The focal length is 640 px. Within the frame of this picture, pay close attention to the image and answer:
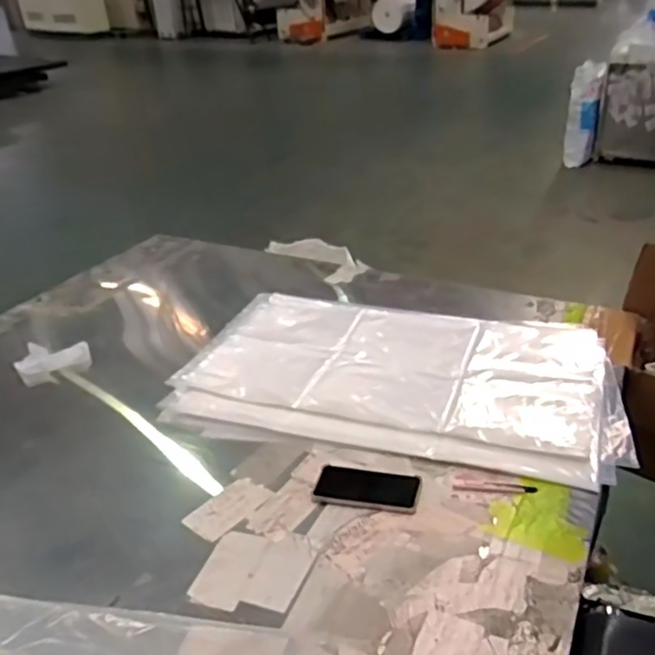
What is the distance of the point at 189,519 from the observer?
97.0 centimetres

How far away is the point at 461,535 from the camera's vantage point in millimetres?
891

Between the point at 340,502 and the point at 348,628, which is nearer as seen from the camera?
the point at 348,628

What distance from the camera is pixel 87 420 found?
1282mm

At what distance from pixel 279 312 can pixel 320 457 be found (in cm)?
54.1

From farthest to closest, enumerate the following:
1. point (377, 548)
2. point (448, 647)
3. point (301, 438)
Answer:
point (301, 438), point (377, 548), point (448, 647)

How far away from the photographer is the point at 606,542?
67.35 inches

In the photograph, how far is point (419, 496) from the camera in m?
0.96

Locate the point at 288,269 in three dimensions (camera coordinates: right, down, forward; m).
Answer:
(-0.095, -0.146, 1.705)

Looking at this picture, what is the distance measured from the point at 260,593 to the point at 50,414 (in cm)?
63.5

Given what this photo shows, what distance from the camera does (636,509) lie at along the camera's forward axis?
166.1 cm

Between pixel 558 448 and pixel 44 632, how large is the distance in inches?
31.54

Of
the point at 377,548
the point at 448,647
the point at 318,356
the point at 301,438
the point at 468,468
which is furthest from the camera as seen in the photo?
the point at 318,356

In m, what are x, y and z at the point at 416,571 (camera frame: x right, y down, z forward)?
(0.123, 0.337, 0.840)

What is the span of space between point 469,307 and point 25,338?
104.1 cm

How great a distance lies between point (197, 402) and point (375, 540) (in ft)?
1.51

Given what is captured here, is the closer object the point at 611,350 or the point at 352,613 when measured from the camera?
the point at 352,613

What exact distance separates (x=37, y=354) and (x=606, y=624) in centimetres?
118.5

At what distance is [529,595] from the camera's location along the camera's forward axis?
2.585 ft

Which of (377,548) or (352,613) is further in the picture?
(377,548)

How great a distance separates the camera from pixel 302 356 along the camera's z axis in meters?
1.29

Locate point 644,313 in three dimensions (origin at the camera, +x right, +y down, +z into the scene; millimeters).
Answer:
(759, -34, 1451)

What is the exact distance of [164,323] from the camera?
5.591 ft
